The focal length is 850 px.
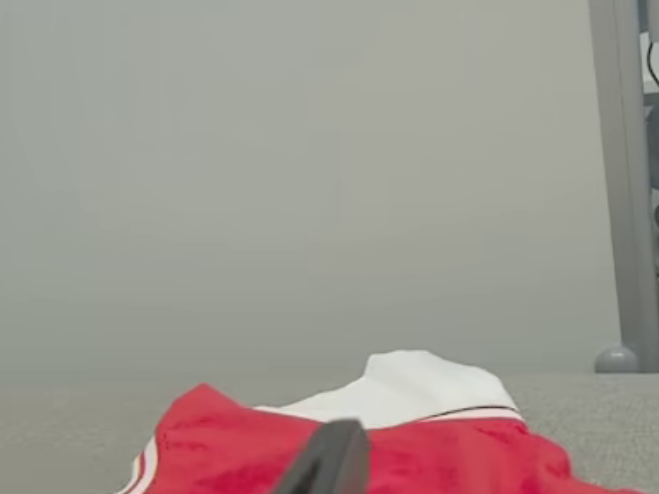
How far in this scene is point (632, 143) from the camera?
633mm

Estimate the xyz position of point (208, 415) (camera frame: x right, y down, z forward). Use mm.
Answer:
(-49, 72, 375)

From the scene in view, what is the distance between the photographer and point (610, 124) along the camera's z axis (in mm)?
633

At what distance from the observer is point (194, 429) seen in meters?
0.37

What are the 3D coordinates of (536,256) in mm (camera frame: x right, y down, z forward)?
(169, 8, 688)

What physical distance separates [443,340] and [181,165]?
0.879 feet

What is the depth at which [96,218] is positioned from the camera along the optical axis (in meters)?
0.82

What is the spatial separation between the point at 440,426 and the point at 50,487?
0.19m

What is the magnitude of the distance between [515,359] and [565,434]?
0.36 metres

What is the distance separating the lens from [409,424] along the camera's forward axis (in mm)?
363

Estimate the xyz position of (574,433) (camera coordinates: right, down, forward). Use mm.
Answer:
(106, 83, 359)

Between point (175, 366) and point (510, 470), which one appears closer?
point (510, 470)

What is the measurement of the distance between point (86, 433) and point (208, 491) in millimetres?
164

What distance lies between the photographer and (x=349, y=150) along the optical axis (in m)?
0.71

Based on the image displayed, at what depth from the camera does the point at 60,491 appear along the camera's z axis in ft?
1.35

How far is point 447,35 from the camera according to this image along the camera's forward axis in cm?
65.3

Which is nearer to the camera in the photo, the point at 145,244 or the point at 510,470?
the point at 510,470

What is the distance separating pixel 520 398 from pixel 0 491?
0.805 feet

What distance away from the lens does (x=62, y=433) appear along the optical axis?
48.2 centimetres

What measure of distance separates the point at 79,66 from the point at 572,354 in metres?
0.48
